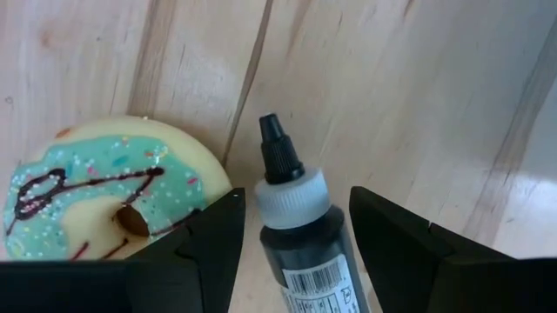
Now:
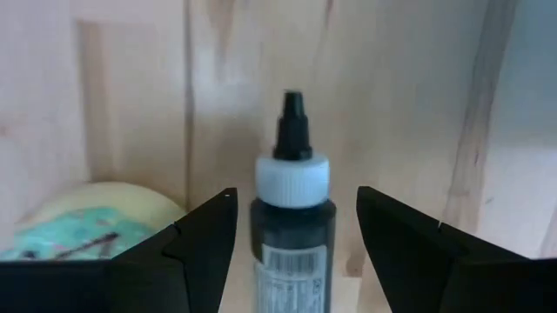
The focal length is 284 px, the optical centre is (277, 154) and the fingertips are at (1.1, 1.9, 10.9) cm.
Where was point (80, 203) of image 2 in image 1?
[123, 129]
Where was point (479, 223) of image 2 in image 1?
[496, 239]
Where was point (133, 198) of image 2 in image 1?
[180, 139]
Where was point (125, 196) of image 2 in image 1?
[173, 135]
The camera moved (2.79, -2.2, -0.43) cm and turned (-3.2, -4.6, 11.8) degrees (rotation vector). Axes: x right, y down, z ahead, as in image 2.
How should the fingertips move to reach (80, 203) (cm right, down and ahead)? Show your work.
In image 1: (123, 129)
Lens distortion: small
Corrected for the turn = (123, 129) rotated by (3.2, 4.6, -11.8) degrees = (147, 143)
Disparity in x = 147 - 80 = 67 px
Pixels from centre = 147 - 277 = -130 px
Depth = (focal length * move right - pixels from centre * move ahead) / disparity = (284 * 2.79 - (-130) * (-0.43)) / 67 = (792.36 - 55.9) / 67 = 736.46 / 67 = 11.0 cm
Right of the camera ≈ -7.8 cm
Down from the camera ≈ 1.9 cm
From the fingertips = (right, down, depth) - fingertips = (-7.8, 1.9, 11.0) - (1.1, 1.9, 10.9) = (-8.9, 0.0, 0.1) cm
Is that point where the fingertips would close? no
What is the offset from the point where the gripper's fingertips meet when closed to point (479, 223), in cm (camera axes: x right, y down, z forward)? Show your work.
In image 1: (496, 239)
Lens distortion: small
Corrected for the turn = (496, 239) rotated by (3.2, 4.6, -11.8) degrees = (544, 176)
Disparity in x = 544 - 479 = 65 px
Pixels from centre = 544 - 277 = 267 px
Depth = (focal length * move right - pixels from centre * move ahead) / disparity = (284 * 2.79 - 267 * (-0.43)) / 65 = (792.36 - (-114.81)) / 65 = 907.17 / 65 = 14.0 cm
Right of the camera = (x - centre x) * depth / focal length = (479 - 277) * 14.0 / 284 = 10.0 cm
Down from the camera = (y - centre y) * depth / focal length = (223 - 154) * 14.0 / 284 = 3.4 cm
From the fingertips = (right, down, depth) - fingertips = (10.0, 3.4, 14.0) - (1.1, 1.9, 10.9) = (8.9, 1.5, 3.1) cm
Is that point where the fingertips would close? no
